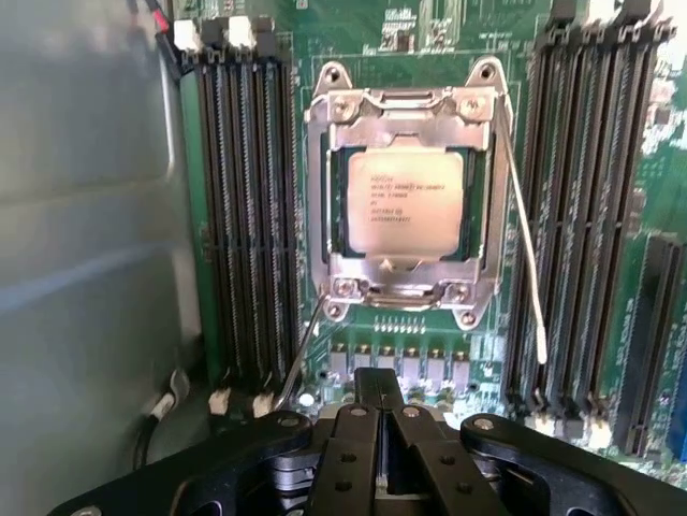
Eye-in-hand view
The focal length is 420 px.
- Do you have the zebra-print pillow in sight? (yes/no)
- No.
- At which pixel can you see the cpu, and how far away, in m?
- x=402, y=201, 0.159 m
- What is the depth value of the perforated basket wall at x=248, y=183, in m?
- No perforated basket wall in view.
- Give the pixel coordinates of the case wall.
- x=87, y=270
- Find the green motherboard. Give the pixel, then the depth in m.
- x=413, y=32, 0.151 m
- Camera distance of the spot at pixel x=417, y=276, in m?
- Around 0.167 m.
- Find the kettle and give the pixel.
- Not found.
